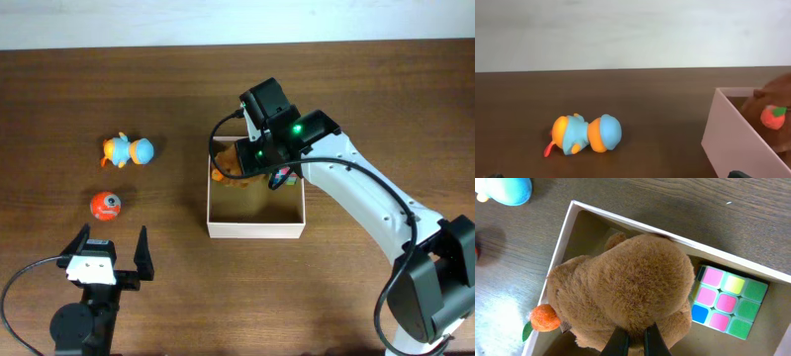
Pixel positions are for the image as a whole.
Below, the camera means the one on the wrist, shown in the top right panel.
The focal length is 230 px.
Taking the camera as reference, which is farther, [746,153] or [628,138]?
[628,138]

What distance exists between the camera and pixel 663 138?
0.39 metres

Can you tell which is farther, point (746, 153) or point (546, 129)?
point (546, 129)

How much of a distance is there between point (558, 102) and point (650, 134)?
208 mm

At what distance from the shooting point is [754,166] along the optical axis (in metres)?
0.24

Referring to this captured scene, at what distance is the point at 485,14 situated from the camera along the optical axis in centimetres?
52.2

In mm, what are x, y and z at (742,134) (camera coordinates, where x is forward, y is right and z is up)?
(263, 123, -51)

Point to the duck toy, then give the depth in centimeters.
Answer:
[586, 132], 33.5 centimeters

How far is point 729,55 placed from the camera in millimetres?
672

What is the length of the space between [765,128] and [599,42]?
0.43m

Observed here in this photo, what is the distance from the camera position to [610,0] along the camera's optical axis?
55.6 centimetres

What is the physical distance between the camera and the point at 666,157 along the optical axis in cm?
34.2

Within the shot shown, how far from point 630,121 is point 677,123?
87mm

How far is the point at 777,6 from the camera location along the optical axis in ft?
2.07

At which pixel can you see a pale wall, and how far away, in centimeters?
[604,18], 57.2 centimeters

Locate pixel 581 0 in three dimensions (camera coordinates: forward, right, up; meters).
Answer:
(0.546, -0.123, 0.206)

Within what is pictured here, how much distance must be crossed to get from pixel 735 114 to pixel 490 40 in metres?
0.57

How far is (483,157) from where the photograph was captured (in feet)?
1.05

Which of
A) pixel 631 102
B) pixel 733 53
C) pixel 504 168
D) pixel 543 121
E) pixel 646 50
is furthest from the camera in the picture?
pixel 733 53
